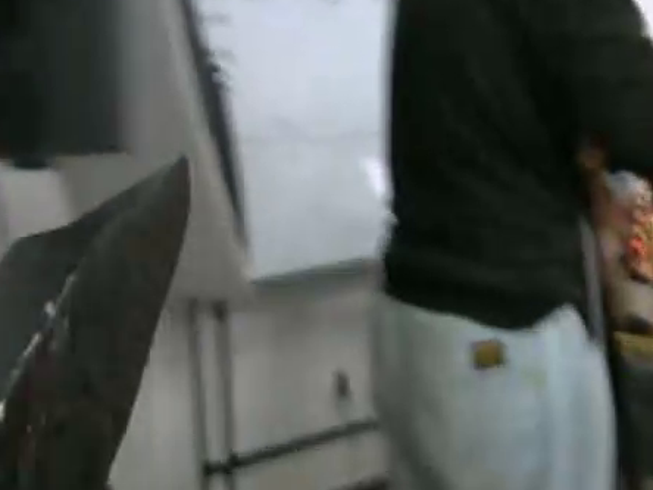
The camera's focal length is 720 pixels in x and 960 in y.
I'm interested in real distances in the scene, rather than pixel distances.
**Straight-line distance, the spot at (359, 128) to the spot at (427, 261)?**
168.3 cm

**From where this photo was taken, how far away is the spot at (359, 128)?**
278.8 cm

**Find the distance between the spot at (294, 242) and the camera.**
273.4 cm

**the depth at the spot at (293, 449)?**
280.8 cm

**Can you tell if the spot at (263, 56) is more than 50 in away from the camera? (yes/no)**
Yes

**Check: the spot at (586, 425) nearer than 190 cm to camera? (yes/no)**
Yes

